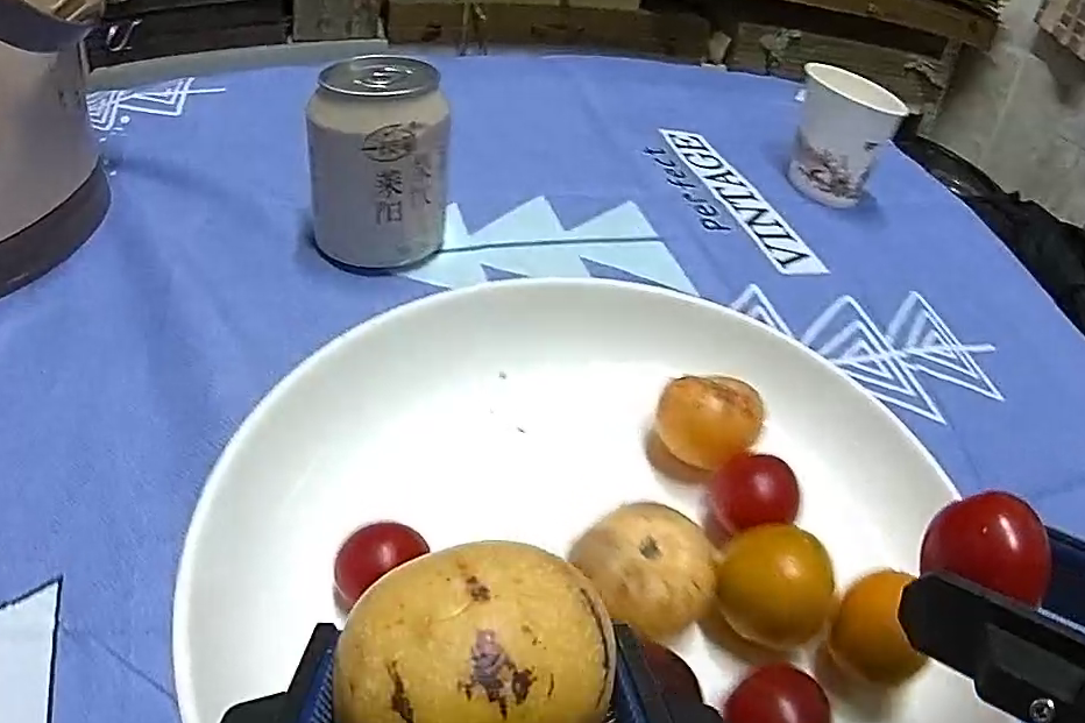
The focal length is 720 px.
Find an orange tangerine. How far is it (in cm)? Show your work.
Pixel: (708, 420)
Edge pixels: (709, 376), (709, 469)
Size in pixels = 469 − 376 = 93 px
Actual size ≈ 3.1 cm
Distance from the camera = focal length × actual size / size in pixels = 720 × 3.1 / 93 = 24.0 cm
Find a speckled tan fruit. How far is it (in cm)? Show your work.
Pixel: (644, 568)
Edge pixels: (610, 511), (694, 623)
Size in pixels = √((694 − 610)² + (623 − 511)²) = 140 px
Actual size ≈ 3.9 cm
Distance from the camera = focal length × actual size / size in pixels = 720 × 3.9 / 140 = 20.1 cm
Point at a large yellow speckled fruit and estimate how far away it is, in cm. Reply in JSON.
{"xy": [475, 673], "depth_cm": 8.5}
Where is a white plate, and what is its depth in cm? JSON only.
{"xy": [286, 484], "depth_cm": 21.6}
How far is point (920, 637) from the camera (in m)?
0.119
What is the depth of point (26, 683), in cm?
18.6
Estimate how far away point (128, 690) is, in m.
0.190
